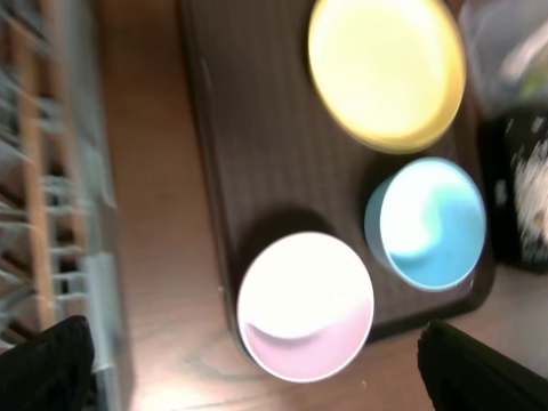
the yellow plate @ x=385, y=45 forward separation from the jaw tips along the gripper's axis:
14 in
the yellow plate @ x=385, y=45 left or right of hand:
Right
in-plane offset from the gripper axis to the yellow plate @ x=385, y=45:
Right: 5 in, up: 2 in
